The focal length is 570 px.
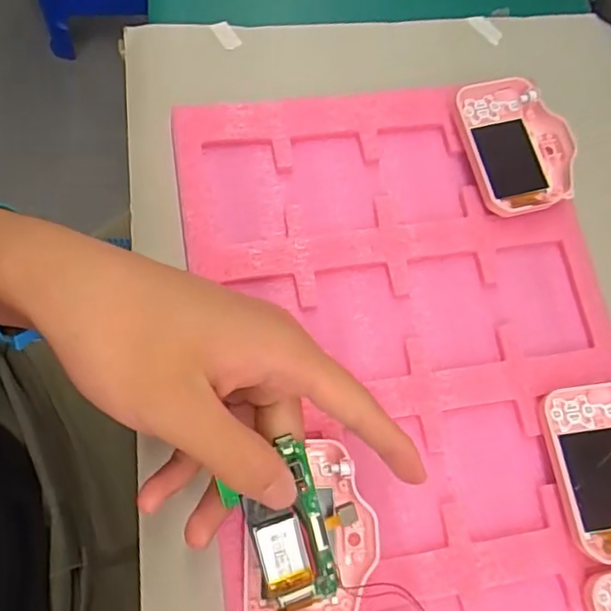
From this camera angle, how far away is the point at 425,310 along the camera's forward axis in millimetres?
319

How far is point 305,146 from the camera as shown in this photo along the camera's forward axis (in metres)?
0.341

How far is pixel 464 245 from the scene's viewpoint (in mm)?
329

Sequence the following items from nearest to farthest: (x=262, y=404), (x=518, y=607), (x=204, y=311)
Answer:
1. (x=204, y=311)
2. (x=262, y=404)
3. (x=518, y=607)

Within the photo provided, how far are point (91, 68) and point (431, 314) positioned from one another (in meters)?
1.127

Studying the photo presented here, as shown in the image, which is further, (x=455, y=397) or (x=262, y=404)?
(x=455, y=397)

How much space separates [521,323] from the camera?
320 mm

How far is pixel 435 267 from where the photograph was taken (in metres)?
0.326

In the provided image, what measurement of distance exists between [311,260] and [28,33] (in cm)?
120.1

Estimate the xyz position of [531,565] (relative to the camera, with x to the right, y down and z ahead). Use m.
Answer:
(0.112, 0.128, 0.281)

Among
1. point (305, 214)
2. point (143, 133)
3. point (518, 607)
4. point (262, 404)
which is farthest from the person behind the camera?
point (143, 133)

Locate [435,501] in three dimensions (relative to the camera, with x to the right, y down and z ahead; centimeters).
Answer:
(6.6, 9.9, 28.8)

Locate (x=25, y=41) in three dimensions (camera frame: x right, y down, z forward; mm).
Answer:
(-596, -562, 1213)

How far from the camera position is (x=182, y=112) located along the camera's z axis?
33.1 centimetres

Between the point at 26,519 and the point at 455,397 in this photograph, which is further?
the point at 26,519

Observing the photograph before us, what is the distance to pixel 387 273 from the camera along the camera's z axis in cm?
32.1

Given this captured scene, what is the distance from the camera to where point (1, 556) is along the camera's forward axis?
32.5 cm

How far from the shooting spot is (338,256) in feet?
1.048

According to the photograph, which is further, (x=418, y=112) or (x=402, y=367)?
(x=418, y=112)

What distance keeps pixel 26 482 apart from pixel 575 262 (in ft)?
1.217

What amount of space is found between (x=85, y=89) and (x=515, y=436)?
3.944 feet

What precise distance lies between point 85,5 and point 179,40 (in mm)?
915

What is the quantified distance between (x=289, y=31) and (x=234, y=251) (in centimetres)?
16.5
